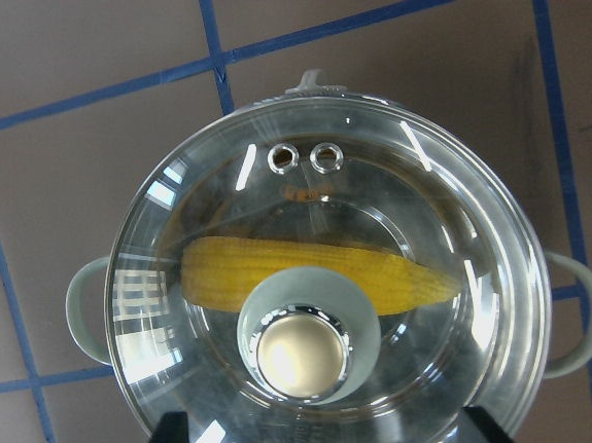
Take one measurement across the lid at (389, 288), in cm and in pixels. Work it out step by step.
True size ≈ 24.0 cm
Edges: (107, 288), (547, 288)
Size in the image = 547 - 107 = 440 px
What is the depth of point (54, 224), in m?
0.427
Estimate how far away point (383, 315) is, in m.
0.310
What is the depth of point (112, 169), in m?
0.411
